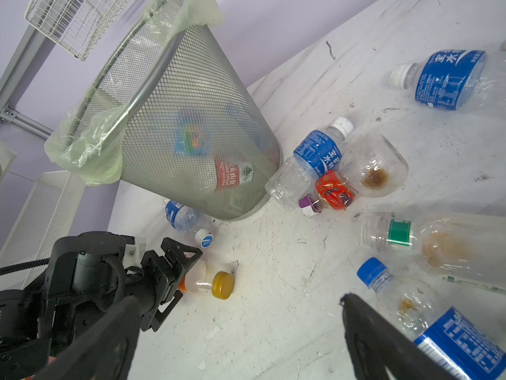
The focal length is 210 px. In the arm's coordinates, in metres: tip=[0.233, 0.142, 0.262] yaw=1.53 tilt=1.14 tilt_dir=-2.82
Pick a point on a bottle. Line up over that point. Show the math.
Bottle: at (316, 157)
Spot straight below the gripper: (359, 315)
Error right in the picture: about 0.006 m (as if seen from straight overhead; perspective puts the point's pixel left of the landing spot)
Error up in the picture: about 0.191 m
Picture right, in the arm's axes = (cos(yaw), sin(yaw)) = (cos(1.53), sin(1.53)) = (0.041, 0.999)
Picture up, in the arm's axes = (-sin(yaw), cos(yaw)) = (-0.999, 0.041)
Move = error right * picture right + error up * picture up = 0.006 * (0.041, 0.999) + 0.191 * (-0.999, 0.041) = (-0.191, 0.014) m
Goal = tip + move = (0.233, 0.142) + (-0.191, 0.014) = (0.042, 0.156) m
Length of the move = sqrt((-0.191)^2 + 0.014^2) = 0.192 m
Lined up before the move (within 0.02 m)? 0.192 >= 0.02, so no
